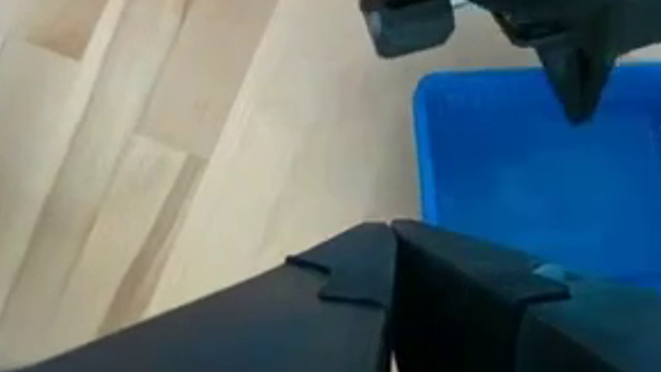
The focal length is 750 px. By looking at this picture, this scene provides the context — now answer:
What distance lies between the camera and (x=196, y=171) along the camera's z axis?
43.3 centimetres

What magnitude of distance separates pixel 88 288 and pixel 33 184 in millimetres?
68

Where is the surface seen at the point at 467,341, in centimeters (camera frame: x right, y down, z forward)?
(1.4, 1.5, 7.5)

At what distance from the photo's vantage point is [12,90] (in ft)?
1.415

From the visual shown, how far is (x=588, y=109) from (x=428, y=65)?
0.111 meters

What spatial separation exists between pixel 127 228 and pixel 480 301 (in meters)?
0.380

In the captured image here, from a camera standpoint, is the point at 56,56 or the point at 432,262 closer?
the point at 432,262

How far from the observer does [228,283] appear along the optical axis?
0.429 meters

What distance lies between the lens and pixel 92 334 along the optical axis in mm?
423

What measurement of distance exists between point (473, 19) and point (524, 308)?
40.4cm

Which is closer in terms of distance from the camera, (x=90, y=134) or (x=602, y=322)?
(x=602, y=322)

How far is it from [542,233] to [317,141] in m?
0.141

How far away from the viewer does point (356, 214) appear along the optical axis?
1.424ft

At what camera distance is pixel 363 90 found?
1.445 ft

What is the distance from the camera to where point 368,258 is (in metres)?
0.084

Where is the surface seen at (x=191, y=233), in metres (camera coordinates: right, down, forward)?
(-0.080, 0.027, 0.430)

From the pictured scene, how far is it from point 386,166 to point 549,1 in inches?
6.82

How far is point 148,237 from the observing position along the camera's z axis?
42.9 cm

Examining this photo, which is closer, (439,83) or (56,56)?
(439,83)

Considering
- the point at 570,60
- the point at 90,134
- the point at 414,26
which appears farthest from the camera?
the point at 90,134

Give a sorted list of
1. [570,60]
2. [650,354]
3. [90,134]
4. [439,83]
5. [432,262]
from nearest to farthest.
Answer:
1. [650,354]
2. [432,262]
3. [570,60]
4. [439,83]
5. [90,134]

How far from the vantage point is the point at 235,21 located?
44.0cm

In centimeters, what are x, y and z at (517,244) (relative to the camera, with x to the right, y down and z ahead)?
(10.7, 3.3, 43.3)
